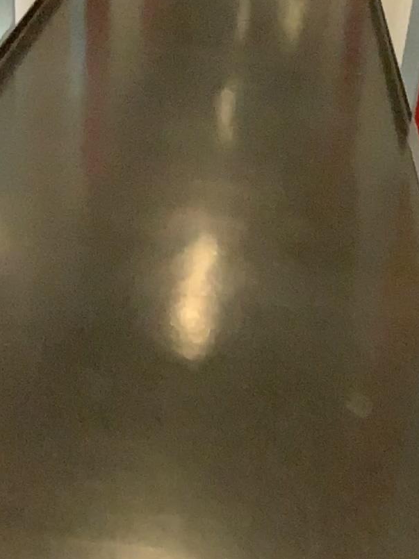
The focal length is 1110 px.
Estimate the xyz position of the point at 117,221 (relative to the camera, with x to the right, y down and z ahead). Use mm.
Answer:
(-257, -164, 3140)

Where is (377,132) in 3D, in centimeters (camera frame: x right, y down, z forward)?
(60, -53, 392)

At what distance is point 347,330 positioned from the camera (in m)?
2.73

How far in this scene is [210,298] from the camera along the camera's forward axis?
2808 mm

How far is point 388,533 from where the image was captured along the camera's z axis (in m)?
2.11

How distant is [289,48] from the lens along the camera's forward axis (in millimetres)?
4692

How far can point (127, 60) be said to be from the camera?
4.37 m

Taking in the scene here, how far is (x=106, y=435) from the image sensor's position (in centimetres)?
231

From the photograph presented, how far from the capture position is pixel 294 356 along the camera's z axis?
8.57 ft

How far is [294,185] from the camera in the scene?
347 centimetres

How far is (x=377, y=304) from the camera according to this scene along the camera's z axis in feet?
9.33
